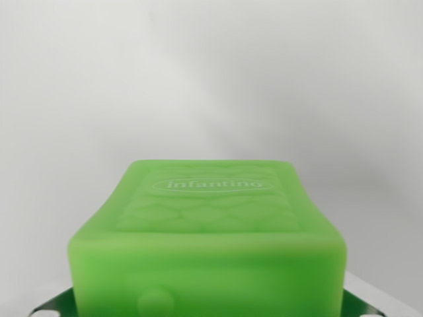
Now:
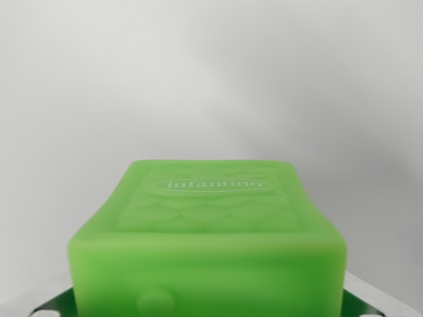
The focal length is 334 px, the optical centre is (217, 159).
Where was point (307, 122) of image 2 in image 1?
out of view
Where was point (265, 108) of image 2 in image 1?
[407, 185]
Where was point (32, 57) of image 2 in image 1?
[176, 119]
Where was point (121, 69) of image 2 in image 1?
[265, 137]
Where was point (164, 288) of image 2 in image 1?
moved
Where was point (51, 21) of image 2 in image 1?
[203, 86]
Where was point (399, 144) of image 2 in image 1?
out of view
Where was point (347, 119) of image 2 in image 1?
out of view
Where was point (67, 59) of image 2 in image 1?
[212, 124]
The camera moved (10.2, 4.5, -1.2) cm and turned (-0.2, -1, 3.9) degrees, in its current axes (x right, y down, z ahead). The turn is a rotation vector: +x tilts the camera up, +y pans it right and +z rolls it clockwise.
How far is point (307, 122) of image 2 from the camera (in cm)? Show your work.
Same point in image 1: out of view, so can't triangulate
Depth ≈ 24.7 cm
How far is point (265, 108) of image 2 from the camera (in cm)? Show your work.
Same point in image 1: (407, 185)
Lens distortion: small
Without the rotation = (407, 185) rotated by (0.2, 1, -3.9) degrees = (416, 171)
Parallax in x = 416 - 265 = 151 px
Pixels from centre = 416 - 217 = 199 px
Depth = (focal length × move right - pixels from centre × move ahead) / parallax = (334 × 10.2 - 199 × (-1.2)) / 151 = (3406.8 - (-238.8)) / 151 = 3645.6 / 151 = 24.1 cm
